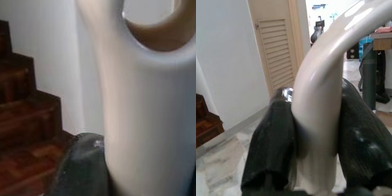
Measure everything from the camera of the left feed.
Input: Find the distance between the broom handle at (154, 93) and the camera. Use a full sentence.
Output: From where the picture was taken, the broom handle at (154, 93) is about 6.1 cm away.
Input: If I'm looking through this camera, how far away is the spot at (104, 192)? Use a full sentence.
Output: The range from the camera to the spot at (104, 192) is 6.7 cm.
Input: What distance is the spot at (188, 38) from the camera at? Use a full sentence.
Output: The camera sees the spot at (188, 38) at a depth of 6.5 cm.
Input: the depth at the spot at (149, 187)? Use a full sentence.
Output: The image puts the spot at (149, 187) at a depth of 7.0 cm.
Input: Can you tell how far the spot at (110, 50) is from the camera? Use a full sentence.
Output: The camera is separated from the spot at (110, 50) by 6.1 cm.
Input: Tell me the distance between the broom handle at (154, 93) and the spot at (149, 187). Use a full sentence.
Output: The distance from the broom handle at (154, 93) to the spot at (149, 187) is 2.2 cm.
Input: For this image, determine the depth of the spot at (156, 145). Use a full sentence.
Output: In this image, the depth of the spot at (156, 145) is roughly 6.5 cm.
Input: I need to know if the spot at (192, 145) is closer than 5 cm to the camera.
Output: No
